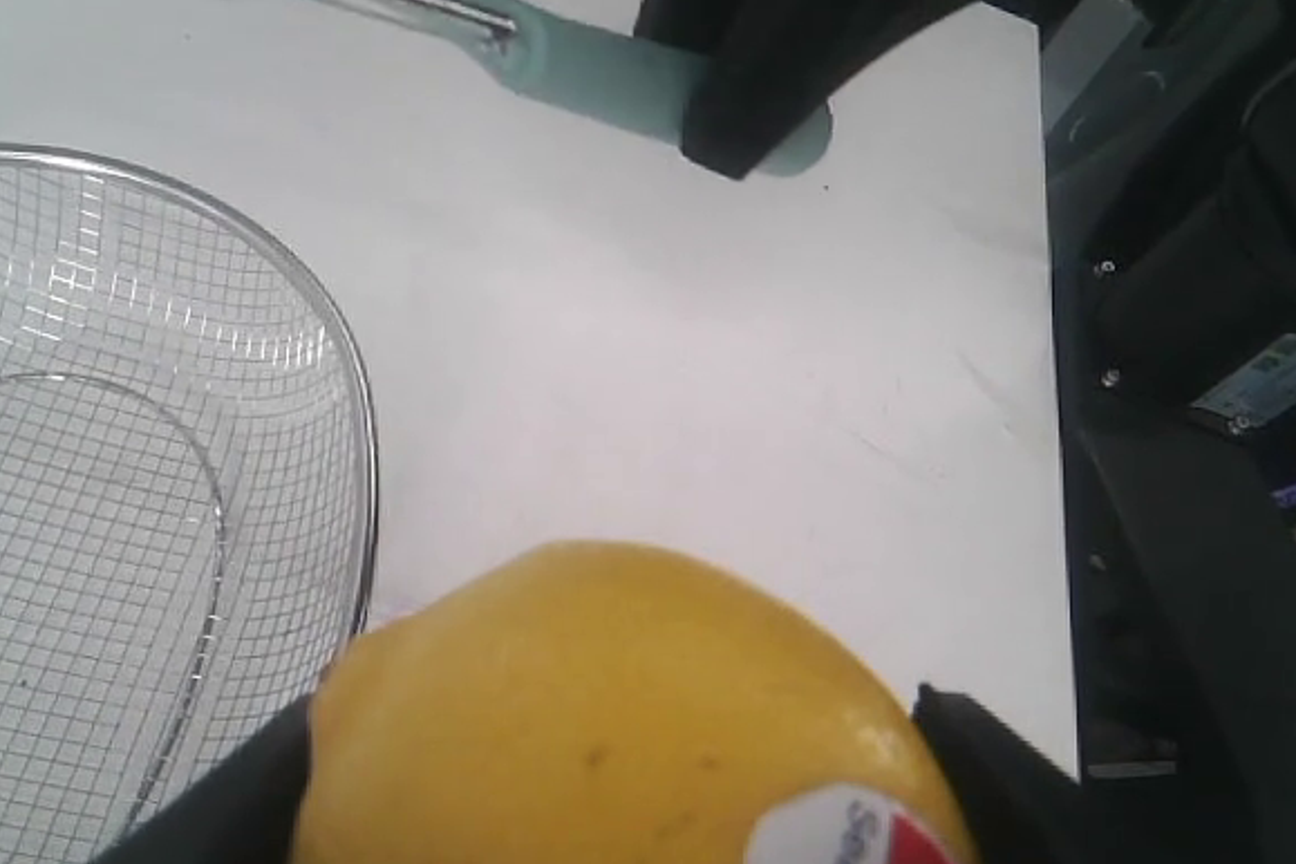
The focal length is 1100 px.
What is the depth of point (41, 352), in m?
0.36
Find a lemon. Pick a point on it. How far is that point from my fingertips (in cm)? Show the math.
Where the fingertips would meet: at (634, 770), depth ≈ 12.0 cm
Lemon: at (605, 771), depth ≈ 8.0 cm
Ahead = object depth - fingertip depth = 8.0 - 12.0 = -4.0 cm
Right of the fingertips ≈ -0.3 cm
Down from the fingertips ≈ -1.0 cm
Total distance = √(ahead² + right² + down²) = √((-4.0)² + (-0.3)² + (-1.0)²) = 4.1 cm
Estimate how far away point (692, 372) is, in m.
0.47
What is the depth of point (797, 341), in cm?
49.9
